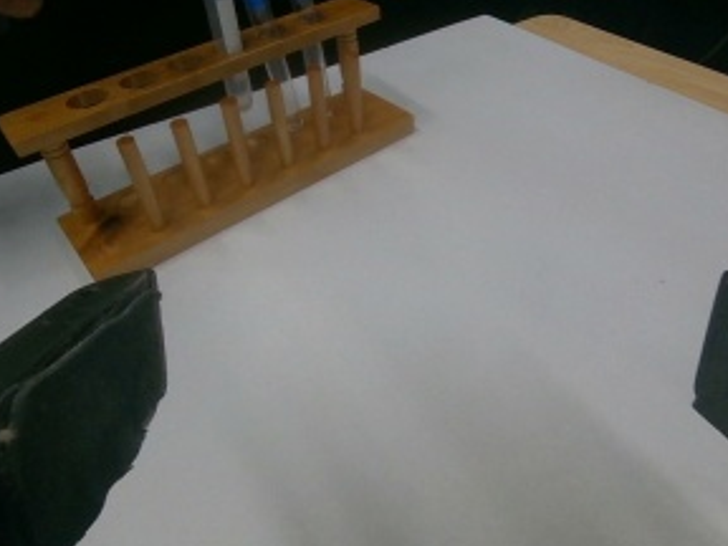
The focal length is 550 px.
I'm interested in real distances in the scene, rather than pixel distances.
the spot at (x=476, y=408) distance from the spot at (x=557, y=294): 82 mm
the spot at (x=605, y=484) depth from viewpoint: 214 mm
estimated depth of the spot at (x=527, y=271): 299 mm
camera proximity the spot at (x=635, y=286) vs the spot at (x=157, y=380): the spot at (x=157, y=380)
